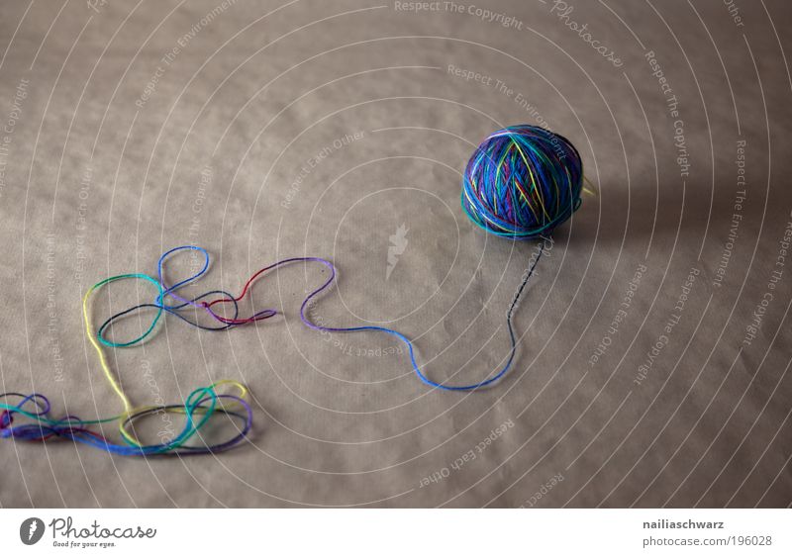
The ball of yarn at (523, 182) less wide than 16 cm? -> yes
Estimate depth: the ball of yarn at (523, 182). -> ~62.2 cm
